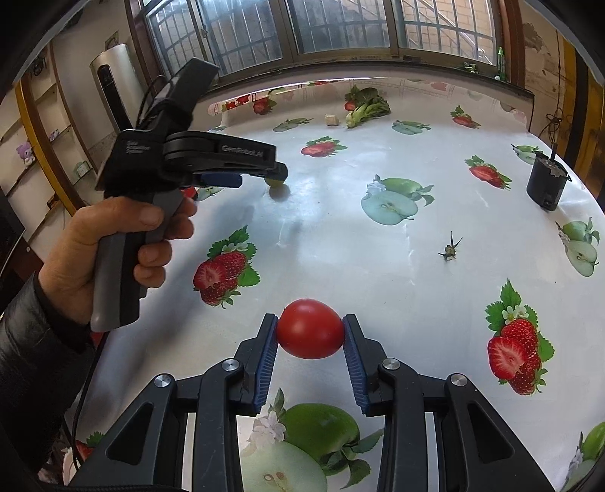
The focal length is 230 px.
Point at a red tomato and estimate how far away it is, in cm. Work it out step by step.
Position in the image: (309, 328)
Endpoints: (281, 315), (340, 346)
Span in pixels = √((340 − 281)² + (346 − 315)²) = 67 px
True span ≈ 3.3 cm
Depth = focal length × true span / span in pixels = 230 × 3.3 / 67 = 11.3 cm
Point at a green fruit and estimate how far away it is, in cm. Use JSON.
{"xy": [316, 427], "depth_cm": 11.5}
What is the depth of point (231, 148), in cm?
13.7
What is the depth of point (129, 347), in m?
0.17
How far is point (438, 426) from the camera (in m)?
0.06
